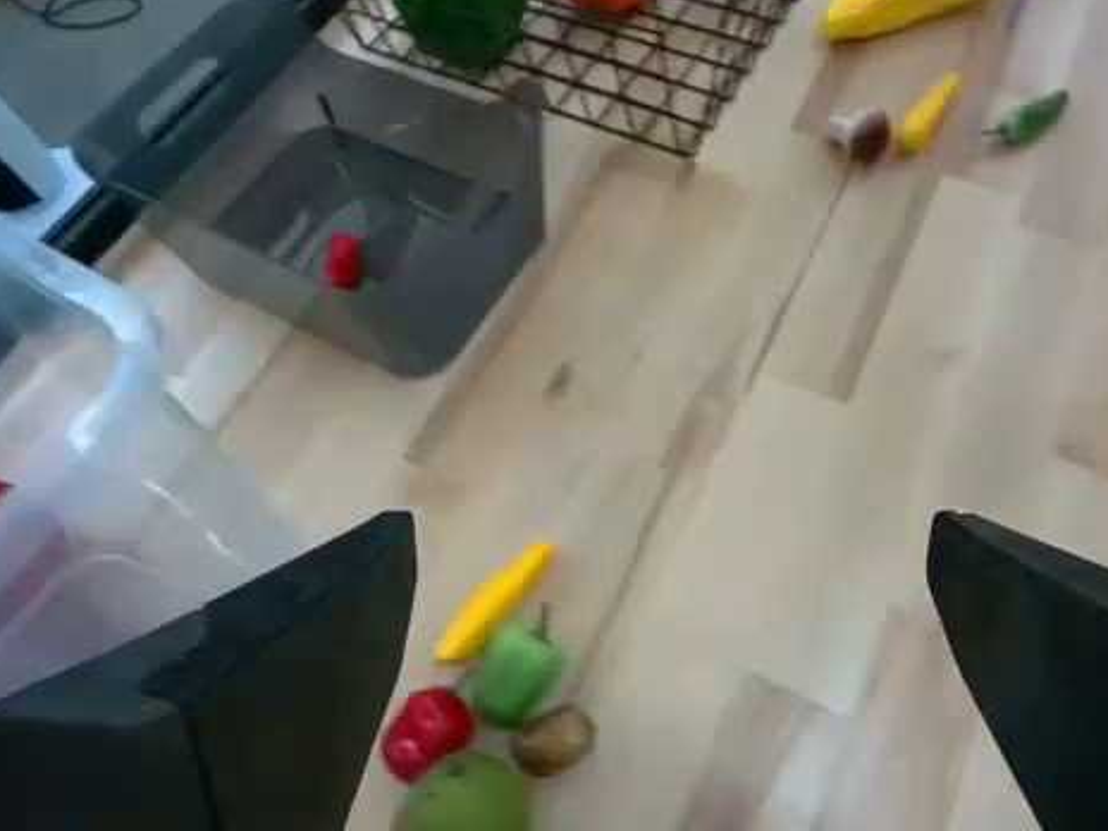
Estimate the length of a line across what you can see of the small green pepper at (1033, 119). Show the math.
Real size: about 4.5 cm
Edge pixels: (995, 139), (1067, 103)
Size in the image = sqrt((1067 - 995)^2 + (139 - 103)^2) = 80 px
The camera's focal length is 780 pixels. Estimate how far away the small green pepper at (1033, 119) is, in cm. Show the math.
Depth = focal length * real size / size in the image = 780 * 4.5 / 80 = 43.9 cm
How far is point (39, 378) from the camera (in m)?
0.396
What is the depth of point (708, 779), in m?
0.287
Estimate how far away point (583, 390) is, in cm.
36.9
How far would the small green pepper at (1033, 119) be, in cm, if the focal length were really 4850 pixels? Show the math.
Depth = focal length * real size / size in the image = 4850 * 4.5 / 80 = 272.8 cm
